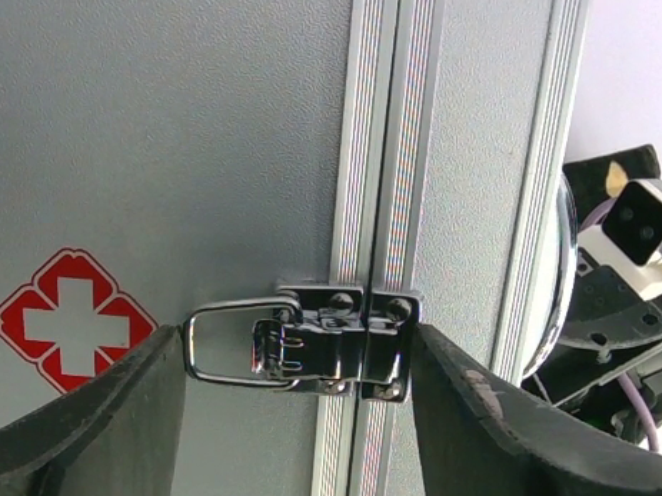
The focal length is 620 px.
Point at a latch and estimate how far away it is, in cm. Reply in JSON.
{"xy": [331, 350], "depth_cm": 13.8}
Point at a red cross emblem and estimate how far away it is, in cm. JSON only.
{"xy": [73, 322], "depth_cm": 14.7}
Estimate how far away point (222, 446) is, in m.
0.151
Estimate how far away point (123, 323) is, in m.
0.146
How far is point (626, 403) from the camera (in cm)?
42.8
